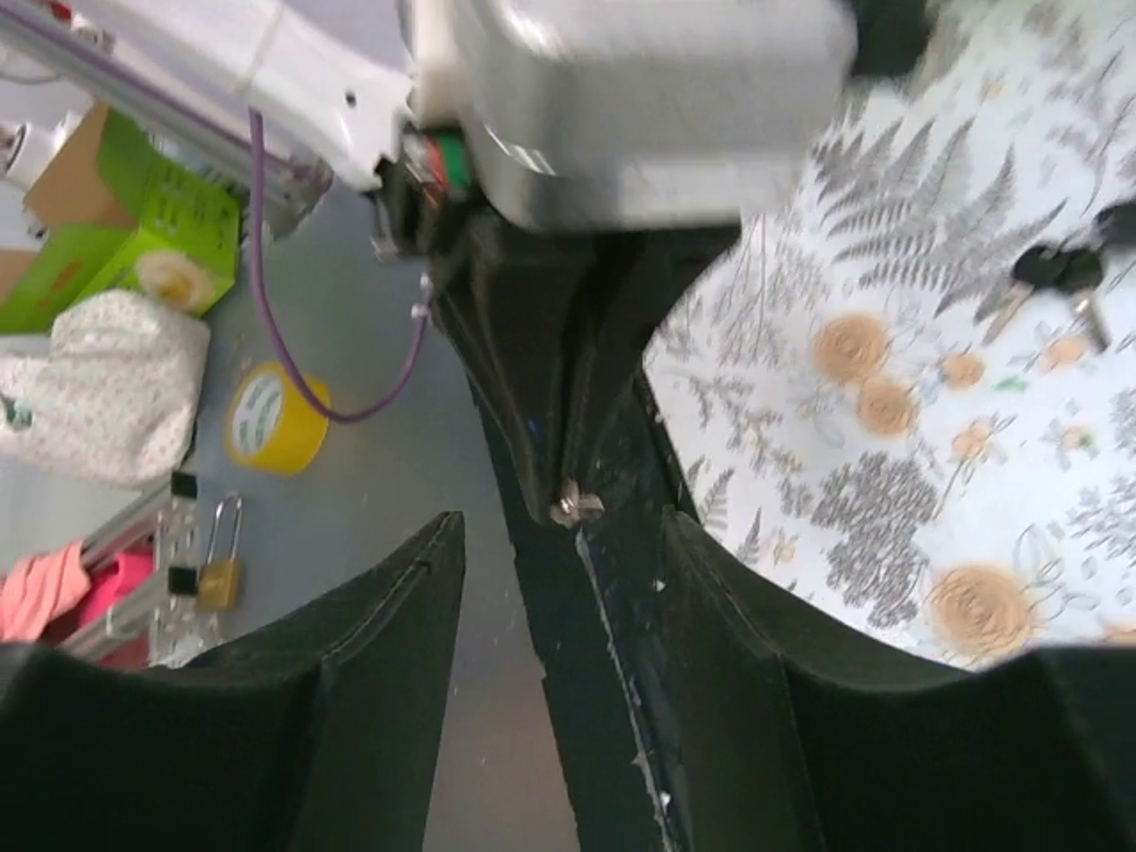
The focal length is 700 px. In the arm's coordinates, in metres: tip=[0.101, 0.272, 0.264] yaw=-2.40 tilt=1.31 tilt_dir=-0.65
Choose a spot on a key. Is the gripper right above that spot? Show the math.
Key: at (1039, 267)
Going straight down, the gripper lands at: (847, 630)
Error right in the image ≈ 0.113 m
Error up in the image ≈ 0.161 m
Image right, in the arm's axes = (cos(yaw), sin(yaw)) = (cos(-2.40), sin(-2.40)) = (-0.737, -0.675)
Image up, in the arm's axes = (-sin(yaw), cos(yaw)) = (0.675, -0.737)
Move = error right · image right + error up · image up = 0.113 · (-0.737, -0.675) + 0.161 · (0.675, -0.737) = (0.025, -0.195) m
Target = tip + move = (0.101, 0.272) + (0.025, -0.195) = (0.126, 0.077) m
Length of the move = √(0.025² + (-0.195)²) = 0.197 m
Lined up (within 0.02 m)? 0.197 ≥ 0.02, so no
